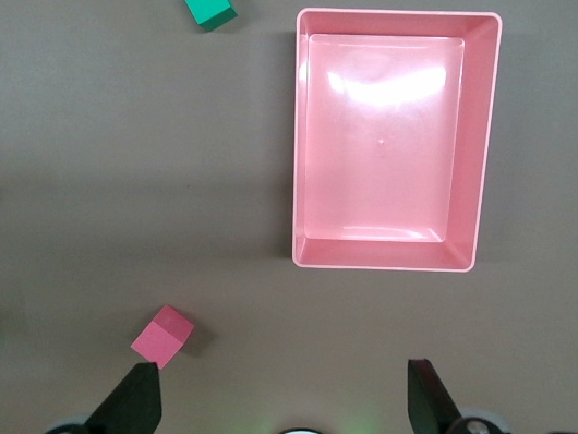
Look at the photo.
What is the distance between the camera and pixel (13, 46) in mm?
About 624 mm.
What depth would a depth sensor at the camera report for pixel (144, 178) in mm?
About 657 mm.
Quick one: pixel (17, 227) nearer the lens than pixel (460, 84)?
No.
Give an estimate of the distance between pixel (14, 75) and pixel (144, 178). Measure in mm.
About 235 mm.
